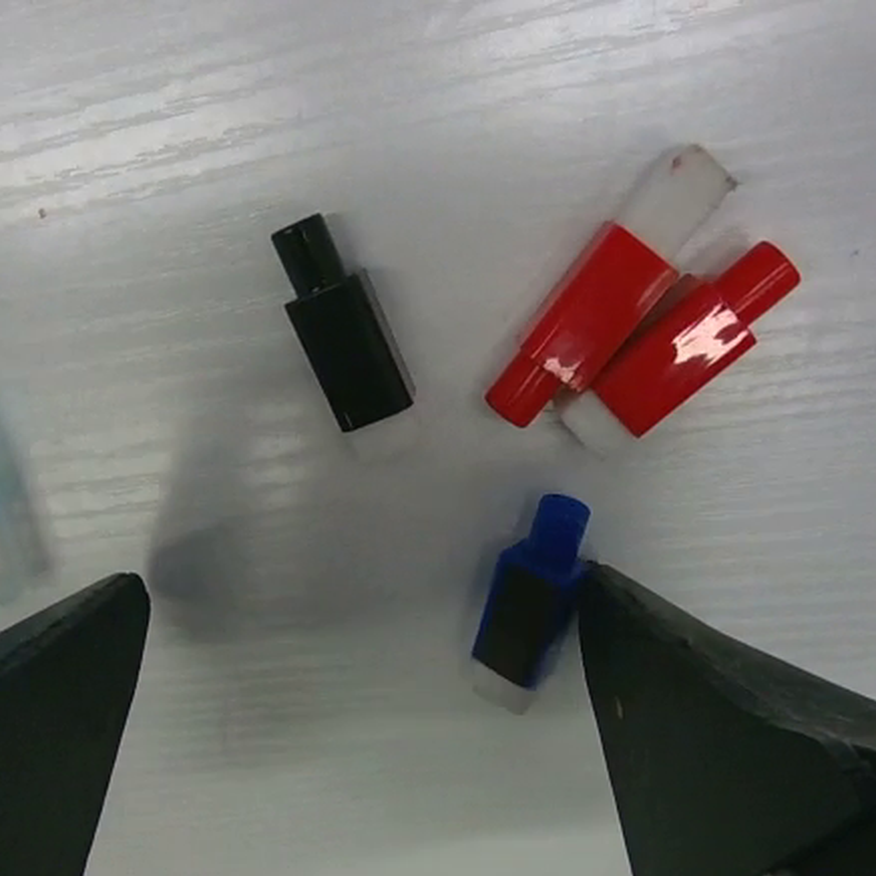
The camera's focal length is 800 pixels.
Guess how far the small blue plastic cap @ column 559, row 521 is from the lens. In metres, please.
0.136 metres.
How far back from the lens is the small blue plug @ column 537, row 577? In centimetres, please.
13.4 centimetres.
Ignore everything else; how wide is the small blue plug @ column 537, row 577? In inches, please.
0.6 inches.
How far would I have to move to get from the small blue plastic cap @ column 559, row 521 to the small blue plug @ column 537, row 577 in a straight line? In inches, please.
0.4 inches.
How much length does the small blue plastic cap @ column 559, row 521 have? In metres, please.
0.013 metres.
